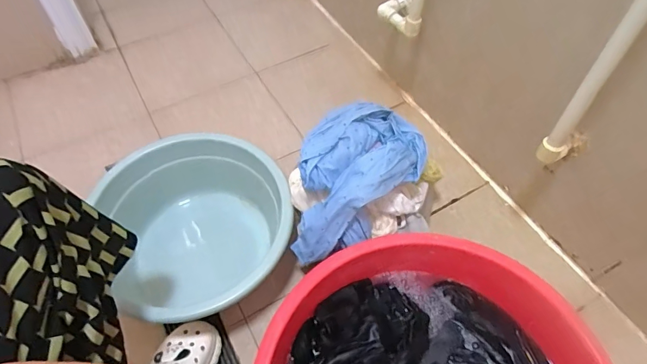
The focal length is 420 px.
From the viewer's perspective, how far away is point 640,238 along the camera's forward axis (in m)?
0.73

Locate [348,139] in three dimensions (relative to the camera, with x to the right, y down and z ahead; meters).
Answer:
(0.043, -0.073, 0.721)

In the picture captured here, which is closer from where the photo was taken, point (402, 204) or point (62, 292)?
point (62, 292)

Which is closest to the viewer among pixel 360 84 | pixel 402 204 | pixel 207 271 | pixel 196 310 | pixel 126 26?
pixel 196 310

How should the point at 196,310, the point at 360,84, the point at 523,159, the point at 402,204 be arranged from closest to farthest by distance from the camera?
the point at 196,310, the point at 402,204, the point at 523,159, the point at 360,84

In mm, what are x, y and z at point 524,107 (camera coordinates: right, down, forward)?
(378, -140, 788)

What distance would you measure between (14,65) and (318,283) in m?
1.15

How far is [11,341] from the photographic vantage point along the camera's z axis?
41.2cm

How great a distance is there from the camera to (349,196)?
0.69 meters

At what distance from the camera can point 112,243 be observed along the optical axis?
62.3 centimetres

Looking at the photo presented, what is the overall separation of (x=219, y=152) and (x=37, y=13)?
0.73 meters

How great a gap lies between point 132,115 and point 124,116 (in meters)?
0.03

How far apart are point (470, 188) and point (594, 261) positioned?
0.29 meters

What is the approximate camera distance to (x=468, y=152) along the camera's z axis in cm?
106.0

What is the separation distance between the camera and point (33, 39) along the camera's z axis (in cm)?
119.5

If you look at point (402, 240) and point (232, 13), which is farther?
point (232, 13)

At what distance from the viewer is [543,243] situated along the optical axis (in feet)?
2.98

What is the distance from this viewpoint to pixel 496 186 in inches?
39.39

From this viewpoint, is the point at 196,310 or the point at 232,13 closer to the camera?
the point at 196,310

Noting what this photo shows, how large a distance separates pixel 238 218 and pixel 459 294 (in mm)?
516

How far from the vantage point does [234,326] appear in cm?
82.1

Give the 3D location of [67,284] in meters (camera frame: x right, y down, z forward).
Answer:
(-0.281, 0.113, 0.462)

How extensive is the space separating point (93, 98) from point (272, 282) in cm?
79.1
